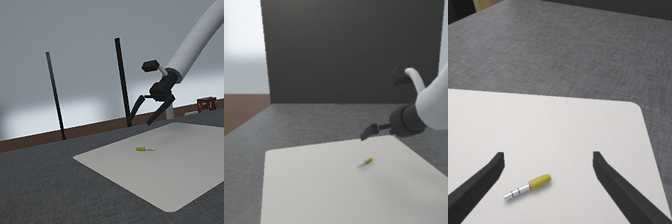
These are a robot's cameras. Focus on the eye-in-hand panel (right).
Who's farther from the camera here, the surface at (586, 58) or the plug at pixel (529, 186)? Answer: the surface at (586, 58)
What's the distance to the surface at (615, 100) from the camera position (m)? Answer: roughly 0.323 m
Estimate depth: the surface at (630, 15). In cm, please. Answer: roughly 59.8 cm
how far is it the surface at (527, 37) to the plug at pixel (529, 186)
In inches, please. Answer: roughly 15.4 in
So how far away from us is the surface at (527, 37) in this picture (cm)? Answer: roughly 48.5 cm
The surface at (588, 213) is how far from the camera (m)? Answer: roughly 0.200 m
